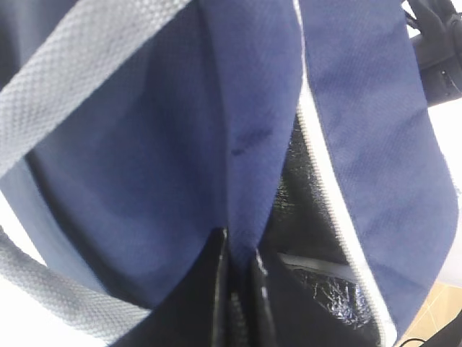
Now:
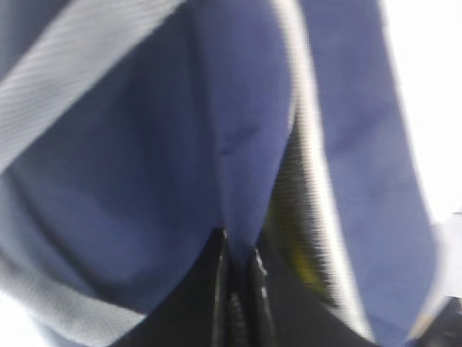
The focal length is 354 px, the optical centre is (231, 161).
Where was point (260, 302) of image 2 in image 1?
on the gripper
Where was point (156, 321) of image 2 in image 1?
on the gripper
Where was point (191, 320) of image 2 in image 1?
on the gripper
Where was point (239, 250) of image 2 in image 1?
on the gripper
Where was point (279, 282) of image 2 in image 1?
on the gripper
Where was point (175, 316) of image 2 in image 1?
on the gripper
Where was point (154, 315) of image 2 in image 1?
on the gripper
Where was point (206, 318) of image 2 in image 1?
on the gripper
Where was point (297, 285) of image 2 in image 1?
on the gripper
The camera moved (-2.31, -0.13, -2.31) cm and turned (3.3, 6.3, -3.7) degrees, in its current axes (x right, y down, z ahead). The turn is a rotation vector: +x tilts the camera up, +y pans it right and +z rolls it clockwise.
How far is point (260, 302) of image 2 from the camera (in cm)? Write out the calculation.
Match in image 1: it moves with the camera, so can't triangulate
Depth by eye ≈ 7.7 cm
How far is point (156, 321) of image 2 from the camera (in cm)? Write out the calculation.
Match in image 1: it moves with the camera, so can't triangulate
Depth by eye ≈ 6.9 cm
